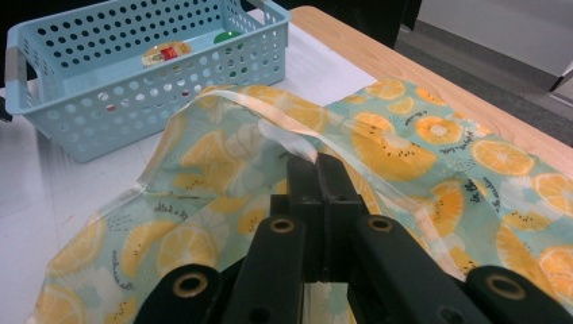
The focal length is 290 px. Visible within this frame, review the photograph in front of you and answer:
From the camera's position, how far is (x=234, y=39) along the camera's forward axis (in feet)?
1.02

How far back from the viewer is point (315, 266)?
81 mm

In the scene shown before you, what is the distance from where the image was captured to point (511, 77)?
1388 millimetres

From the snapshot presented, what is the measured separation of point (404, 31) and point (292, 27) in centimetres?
151.7

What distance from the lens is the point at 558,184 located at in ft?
0.83

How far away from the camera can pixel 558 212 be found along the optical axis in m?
0.23

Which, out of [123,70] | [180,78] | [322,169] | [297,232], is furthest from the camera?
[123,70]

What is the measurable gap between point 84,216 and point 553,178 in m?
0.43

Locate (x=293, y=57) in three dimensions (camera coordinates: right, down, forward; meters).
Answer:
(0.012, -0.154, 0.432)

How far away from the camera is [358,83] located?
385 mm

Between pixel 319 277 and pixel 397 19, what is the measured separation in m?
1.31

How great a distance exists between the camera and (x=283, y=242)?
66mm

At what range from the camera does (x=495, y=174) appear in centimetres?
26.3

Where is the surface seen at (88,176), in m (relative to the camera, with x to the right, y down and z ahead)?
(-0.208, 0.015, 0.308)

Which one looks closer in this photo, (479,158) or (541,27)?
(479,158)

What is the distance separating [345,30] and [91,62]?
409 mm

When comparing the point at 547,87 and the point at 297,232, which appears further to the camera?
the point at 547,87
